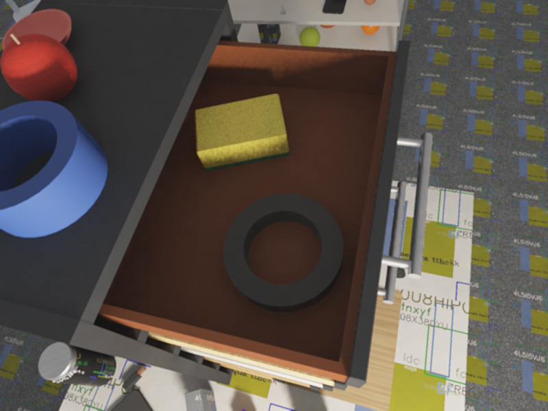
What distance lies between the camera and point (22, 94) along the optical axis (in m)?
0.375

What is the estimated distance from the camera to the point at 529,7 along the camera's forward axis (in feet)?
6.801

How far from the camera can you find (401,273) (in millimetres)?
768

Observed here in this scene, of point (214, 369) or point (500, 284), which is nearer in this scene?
point (214, 369)

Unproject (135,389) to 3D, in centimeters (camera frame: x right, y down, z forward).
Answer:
(-26.3, 34.8, 72.7)

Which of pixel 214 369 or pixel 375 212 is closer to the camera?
pixel 375 212

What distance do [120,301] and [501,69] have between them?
2.123 m

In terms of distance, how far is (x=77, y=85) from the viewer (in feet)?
1.354

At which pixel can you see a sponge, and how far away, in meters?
(240, 133), 0.424 meters

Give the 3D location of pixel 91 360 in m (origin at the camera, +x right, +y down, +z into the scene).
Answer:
(-0.321, 0.273, 0.675)

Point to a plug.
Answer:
(133, 378)

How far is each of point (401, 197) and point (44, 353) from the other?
2.023 ft

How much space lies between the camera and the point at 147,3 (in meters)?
0.466

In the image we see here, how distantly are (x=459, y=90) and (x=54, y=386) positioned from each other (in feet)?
7.147

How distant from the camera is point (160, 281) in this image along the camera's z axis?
394 millimetres

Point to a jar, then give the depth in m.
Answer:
(76, 365), 0.638 m

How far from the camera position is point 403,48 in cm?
40.2

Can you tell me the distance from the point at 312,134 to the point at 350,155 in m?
0.054

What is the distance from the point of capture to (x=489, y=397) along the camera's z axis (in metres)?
1.260

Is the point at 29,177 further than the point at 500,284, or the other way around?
the point at 500,284
